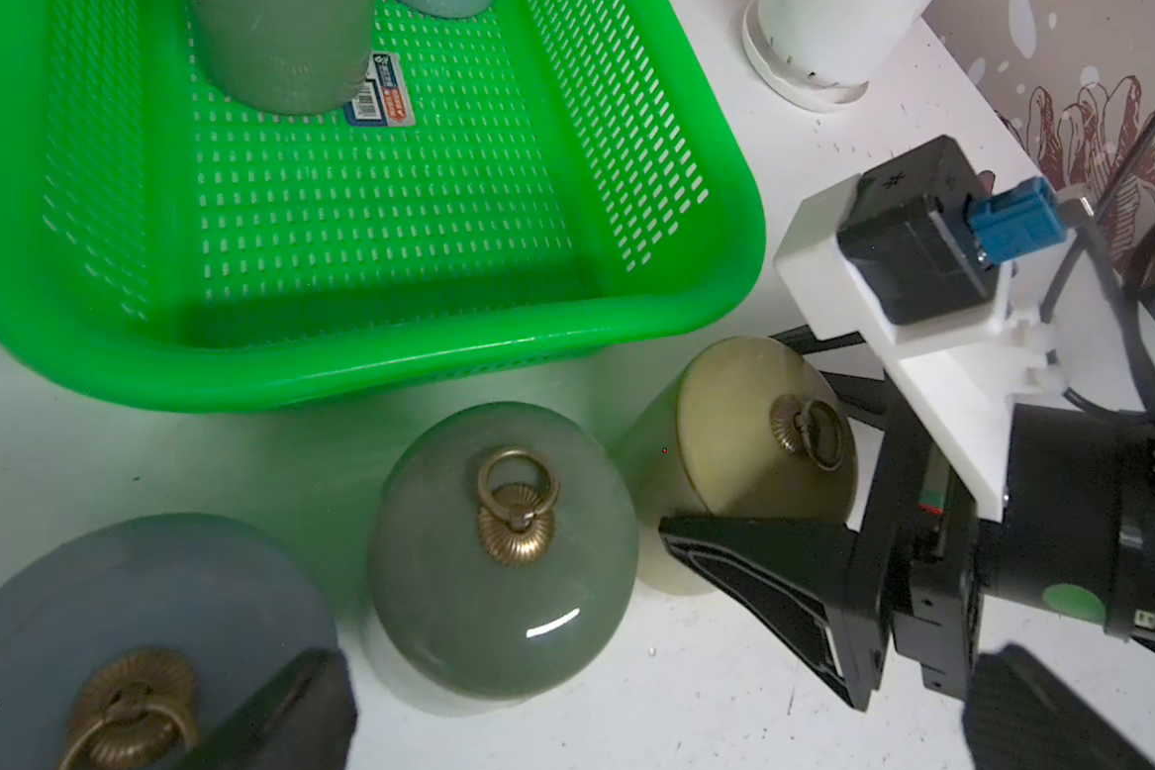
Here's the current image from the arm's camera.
To wedge a folded napkin into the gap between the cream glazed cylindrical canister seen at (755, 433) and the blue-grey glazed cylindrical canister seen at (34, 639), which side of the blue-grey glazed cylindrical canister seen at (34, 639) should it go against, from the camera's view: right or left?
right
If a robot asked for the rightmost of the blue-grey glazed cylindrical canister seen at (34, 639) and the cream glazed cylindrical canister seen at (755, 433) picked the blue-grey glazed cylindrical canister seen at (34, 639), did it make a mistake?
yes
Say the bright green perforated plastic basket seen at (341, 371) is blown leftward. Does it drift toward the middle or the edge of the image?
the edge
